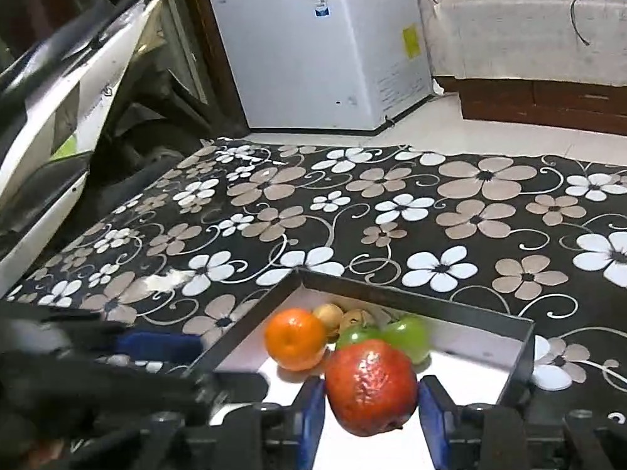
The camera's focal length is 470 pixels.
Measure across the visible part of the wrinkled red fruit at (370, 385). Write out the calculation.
Actual span ~ 3.1 cm
Edge pixels: (368, 338), (374, 435)
Span in the image = sqrt((374 - 368)**2 + (435 - 338)**2) = 97 px
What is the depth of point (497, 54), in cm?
157.5
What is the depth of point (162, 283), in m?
0.435
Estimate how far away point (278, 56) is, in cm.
189.0
